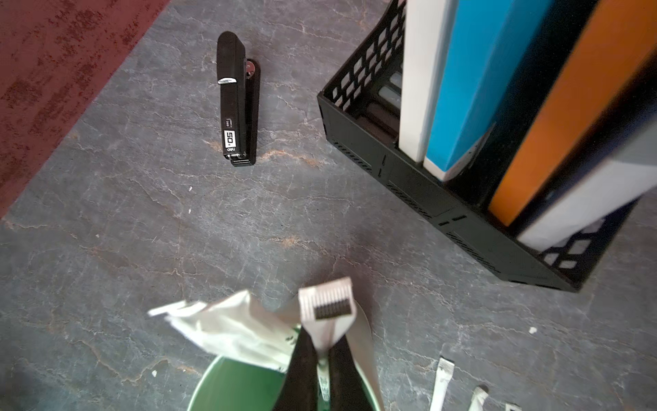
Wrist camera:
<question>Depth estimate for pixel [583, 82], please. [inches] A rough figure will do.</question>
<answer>Roughly 4in</answer>
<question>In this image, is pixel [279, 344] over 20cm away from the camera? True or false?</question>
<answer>False</answer>
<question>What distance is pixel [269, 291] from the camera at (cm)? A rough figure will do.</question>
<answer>Roughly 27cm</answer>
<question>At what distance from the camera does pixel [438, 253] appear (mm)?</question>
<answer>Roughly 261mm</answer>
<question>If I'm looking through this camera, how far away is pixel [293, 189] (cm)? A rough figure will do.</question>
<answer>Roughly 30cm</answer>
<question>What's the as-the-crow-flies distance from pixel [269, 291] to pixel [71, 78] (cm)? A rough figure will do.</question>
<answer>Roughly 47cm</answer>
